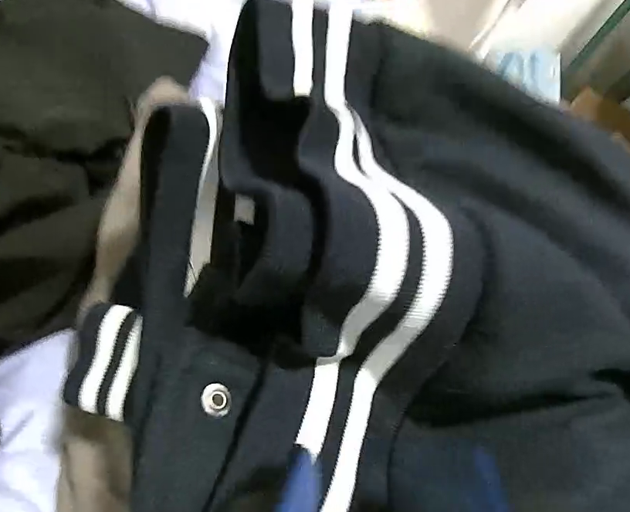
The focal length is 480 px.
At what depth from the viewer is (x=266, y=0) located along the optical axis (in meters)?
0.17

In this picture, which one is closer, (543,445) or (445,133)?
(543,445)

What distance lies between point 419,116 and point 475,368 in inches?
4.38

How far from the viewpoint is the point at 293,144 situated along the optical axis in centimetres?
15.2

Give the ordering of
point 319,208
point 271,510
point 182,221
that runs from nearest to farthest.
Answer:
point 271,510 → point 319,208 → point 182,221

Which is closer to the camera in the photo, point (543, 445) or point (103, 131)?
point (543, 445)

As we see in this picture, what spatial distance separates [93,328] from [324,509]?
11.9 cm

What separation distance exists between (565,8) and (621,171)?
144.8 cm

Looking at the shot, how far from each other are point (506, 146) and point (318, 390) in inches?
5.45

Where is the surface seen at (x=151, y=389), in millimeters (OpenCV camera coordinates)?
(-57, 42, 149)

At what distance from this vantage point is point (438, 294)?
140 mm

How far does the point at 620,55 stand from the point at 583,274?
169.6cm

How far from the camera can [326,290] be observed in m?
0.13

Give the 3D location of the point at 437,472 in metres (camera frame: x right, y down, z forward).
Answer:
(0.042, 0.076, 0.149)

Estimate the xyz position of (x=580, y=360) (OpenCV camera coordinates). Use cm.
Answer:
(9.7, 3.6, 15.1)

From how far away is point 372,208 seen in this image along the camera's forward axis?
13.4cm

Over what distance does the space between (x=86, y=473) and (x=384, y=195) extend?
18.0cm

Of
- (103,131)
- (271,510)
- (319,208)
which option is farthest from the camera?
(103,131)

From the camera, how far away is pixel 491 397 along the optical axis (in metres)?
0.15

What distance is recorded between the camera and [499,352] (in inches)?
5.87

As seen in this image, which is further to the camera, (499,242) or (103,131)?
(103,131)

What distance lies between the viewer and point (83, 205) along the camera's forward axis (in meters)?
0.26

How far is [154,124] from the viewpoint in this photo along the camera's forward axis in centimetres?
18.1
